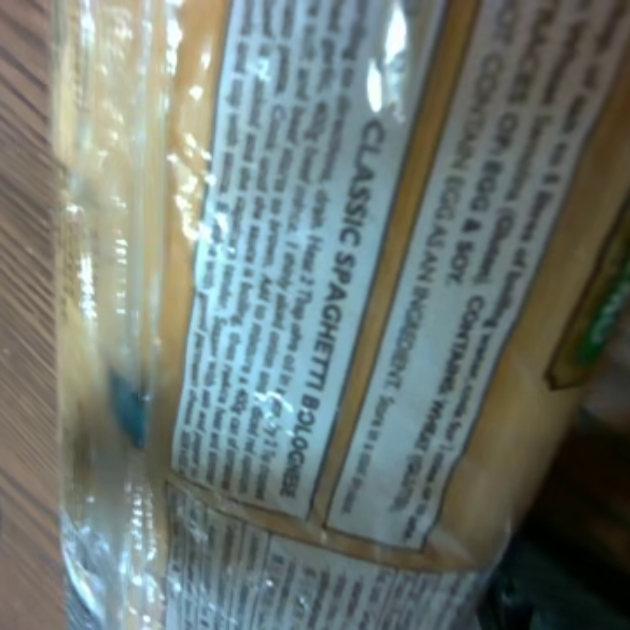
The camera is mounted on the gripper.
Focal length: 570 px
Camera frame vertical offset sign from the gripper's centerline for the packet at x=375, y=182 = up
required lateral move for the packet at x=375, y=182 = right
